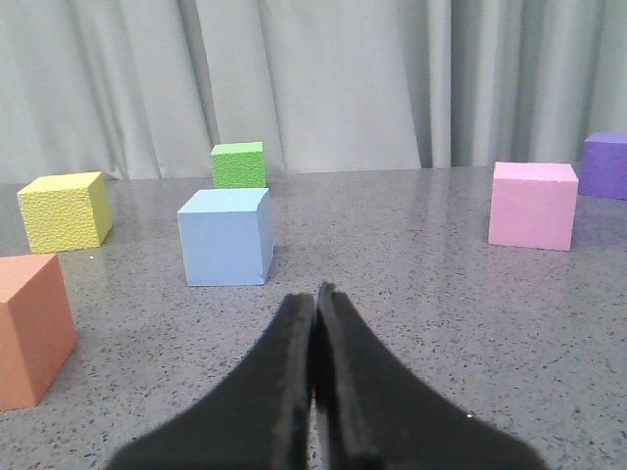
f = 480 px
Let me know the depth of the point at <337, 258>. The depth is 41.1 centimeters.
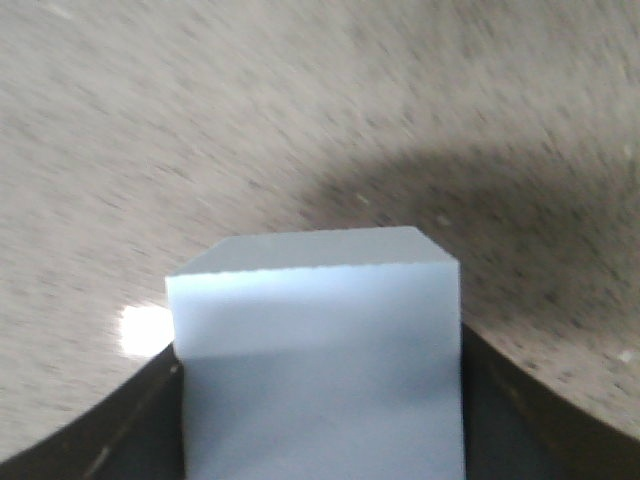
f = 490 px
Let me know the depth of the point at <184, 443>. The depth is 9.7 centimeters.
